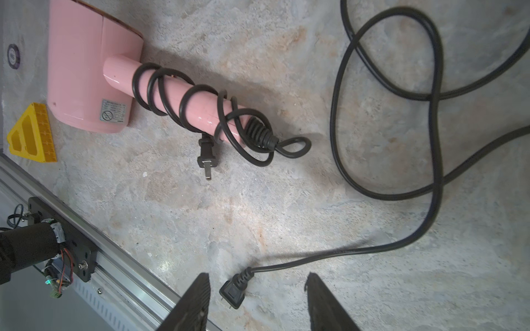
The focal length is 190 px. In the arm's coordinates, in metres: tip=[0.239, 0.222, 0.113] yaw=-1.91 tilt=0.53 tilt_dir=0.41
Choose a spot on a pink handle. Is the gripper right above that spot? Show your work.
Pink handle: at (120, 67)
Spot straight below the gripper: (294, 221)
Error right in the picture ≈ -0.171 m
Error up in the picture ≈ 0.144 m
Picture right, in the arm's axes = (cos(yaw), sin(yaw)) = (cos(-1.91), sin(-1.91)) = (-0.333, -0.943)
Picture up, in the arm's axes = (-sin(yaw), cos(yaw)) = (0.943, -0.333)
Move = error right × picture right + error up × picture up = -0.171 × (-0.333, -0.943) + 0.144 × (0.943, -0.333) = (0.193, 0.113) m
Goal = tip + move = (0.239, 0.222) + (0.193, 0.113) = (0.432, 0.335) m
Length of the move = √(0.193² + 0.113²) = 0.224 m
Lined up (within 0.02 m)? 0.224 ≥ 0.02, so no
